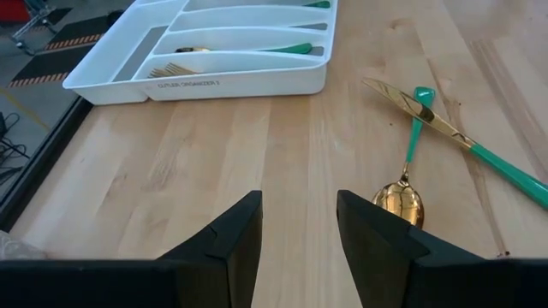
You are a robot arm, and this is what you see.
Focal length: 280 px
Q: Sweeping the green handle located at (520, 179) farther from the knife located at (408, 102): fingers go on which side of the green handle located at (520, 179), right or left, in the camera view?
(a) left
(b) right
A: a
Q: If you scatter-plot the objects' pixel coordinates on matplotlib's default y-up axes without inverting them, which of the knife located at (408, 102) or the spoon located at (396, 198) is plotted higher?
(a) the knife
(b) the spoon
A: b
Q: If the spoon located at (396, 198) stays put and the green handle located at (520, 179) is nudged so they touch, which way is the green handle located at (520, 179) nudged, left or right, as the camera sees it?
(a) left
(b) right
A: a
